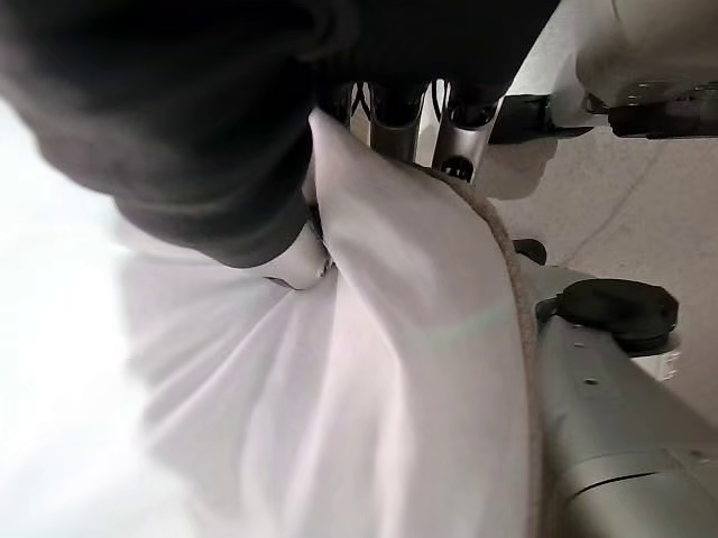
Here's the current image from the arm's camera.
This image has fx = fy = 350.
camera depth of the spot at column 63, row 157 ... 7cm.
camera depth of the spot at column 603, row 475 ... 16cm.
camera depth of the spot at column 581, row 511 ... 15cm.
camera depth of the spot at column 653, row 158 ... 67cm.
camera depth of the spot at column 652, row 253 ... 73cm.
